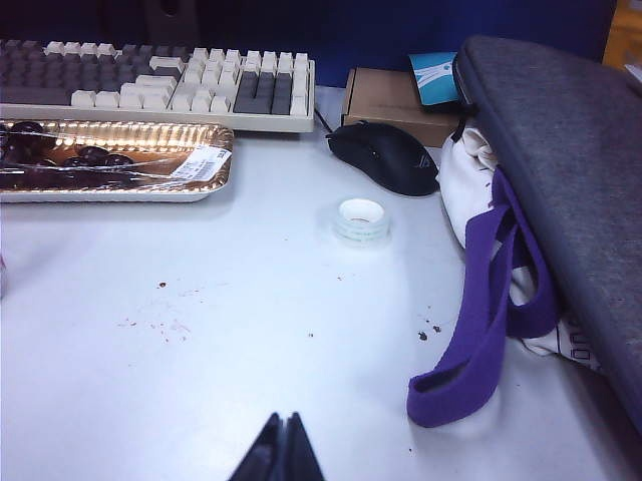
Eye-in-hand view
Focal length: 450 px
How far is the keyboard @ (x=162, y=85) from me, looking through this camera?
49.7 cm
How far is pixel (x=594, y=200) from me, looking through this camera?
27.4 cm
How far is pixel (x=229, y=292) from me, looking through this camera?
30.7 cm
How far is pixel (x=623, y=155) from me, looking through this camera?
30.9 cm
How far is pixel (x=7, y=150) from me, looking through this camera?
39.0 cm
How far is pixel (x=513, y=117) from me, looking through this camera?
33.7 cm
